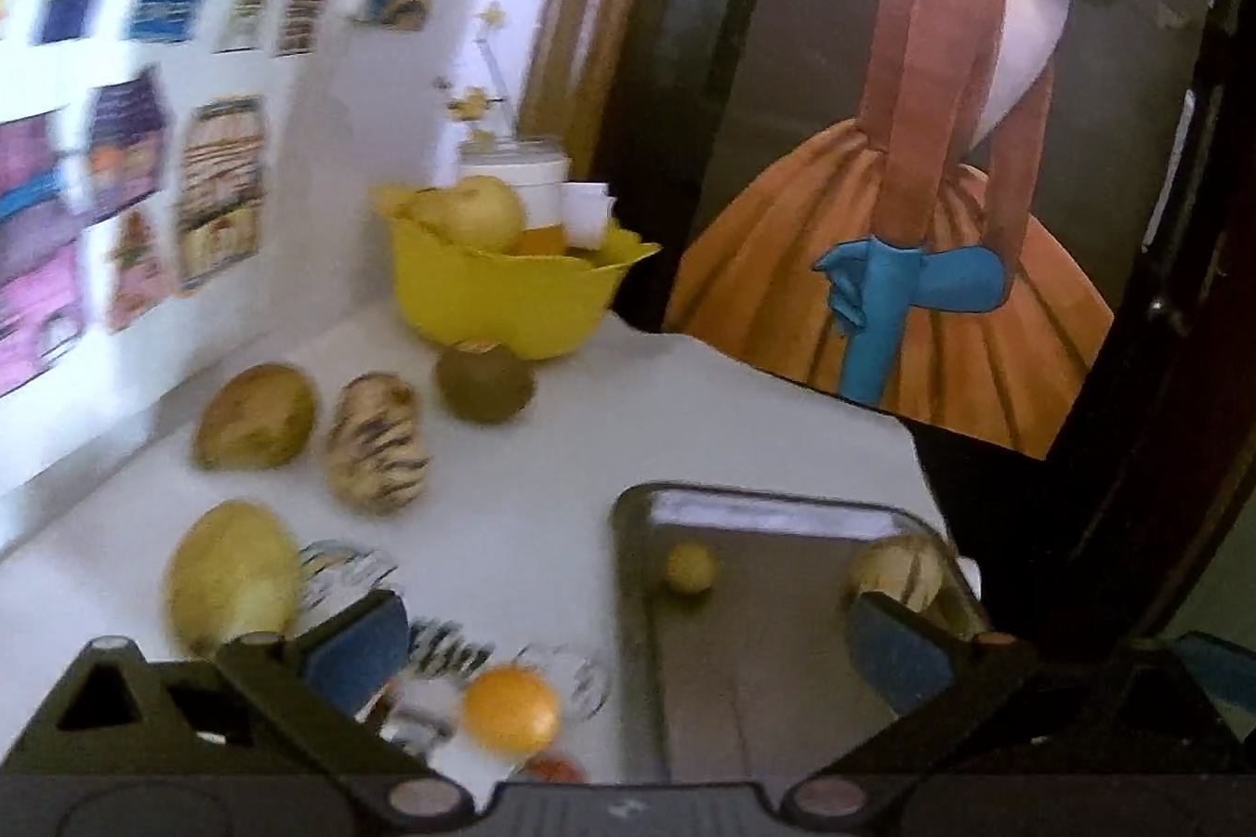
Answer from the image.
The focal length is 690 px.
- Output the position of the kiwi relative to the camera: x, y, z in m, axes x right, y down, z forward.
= (-0.082, -0.029, 0.409)
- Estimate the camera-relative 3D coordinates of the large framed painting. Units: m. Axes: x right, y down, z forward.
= (0.385, -0.323, 0.714)
